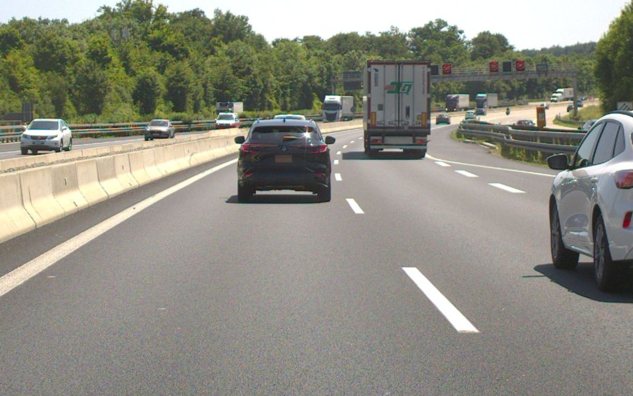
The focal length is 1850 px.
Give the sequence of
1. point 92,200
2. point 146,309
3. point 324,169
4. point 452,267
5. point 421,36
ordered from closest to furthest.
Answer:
1. point 146,309
2. point 452,267
3. point 92,200
4. point 324,169
5. point 421,36

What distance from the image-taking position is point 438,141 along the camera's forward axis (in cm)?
7472

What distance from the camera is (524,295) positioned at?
652 inches

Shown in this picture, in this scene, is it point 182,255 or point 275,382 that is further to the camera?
point 182,255

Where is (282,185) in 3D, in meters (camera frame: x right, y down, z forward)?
(-0.63, -0.23, 33.98)

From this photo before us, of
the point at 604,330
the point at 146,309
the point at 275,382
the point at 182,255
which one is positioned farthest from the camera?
the point at 182,255

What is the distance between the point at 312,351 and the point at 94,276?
20.0ft

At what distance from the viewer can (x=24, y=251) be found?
21.5 m

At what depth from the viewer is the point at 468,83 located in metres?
74.9

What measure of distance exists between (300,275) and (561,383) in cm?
776

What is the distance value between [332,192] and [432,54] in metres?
40.2

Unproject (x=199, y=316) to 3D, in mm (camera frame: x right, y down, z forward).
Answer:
(-913, 917, 14440)

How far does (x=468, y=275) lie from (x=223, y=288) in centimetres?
289

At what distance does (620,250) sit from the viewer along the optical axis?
53.7 feet

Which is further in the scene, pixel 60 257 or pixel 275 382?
pixel 60 257

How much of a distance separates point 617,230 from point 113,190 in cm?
1994

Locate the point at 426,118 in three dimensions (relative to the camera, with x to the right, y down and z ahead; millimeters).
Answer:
(4452, -3186, 74665)

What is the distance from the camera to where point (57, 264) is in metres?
19.5

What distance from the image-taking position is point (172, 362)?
11.5 m

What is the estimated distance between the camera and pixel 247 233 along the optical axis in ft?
81.9

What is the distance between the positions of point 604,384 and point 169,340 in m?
3.39

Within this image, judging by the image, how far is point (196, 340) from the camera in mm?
13012
